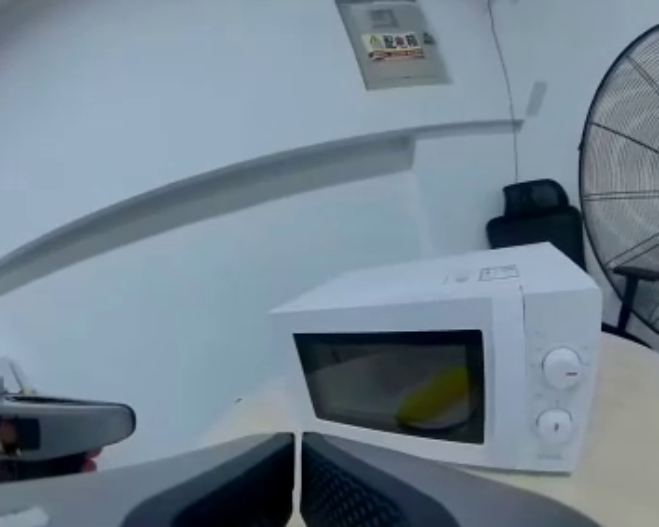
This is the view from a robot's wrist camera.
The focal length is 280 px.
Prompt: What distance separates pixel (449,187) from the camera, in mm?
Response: Close to 1300 mm.

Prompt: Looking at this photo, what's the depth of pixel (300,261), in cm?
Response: 129.5 cm, roughly.

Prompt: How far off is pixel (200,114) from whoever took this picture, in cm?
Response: Somewhere near 103.9 cm.

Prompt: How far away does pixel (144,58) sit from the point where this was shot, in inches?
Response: Pixel (144,58) sits about 38.3 in away.

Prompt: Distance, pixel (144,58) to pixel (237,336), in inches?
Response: Around 54.1 in.

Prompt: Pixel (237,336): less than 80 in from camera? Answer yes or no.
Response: Yes.

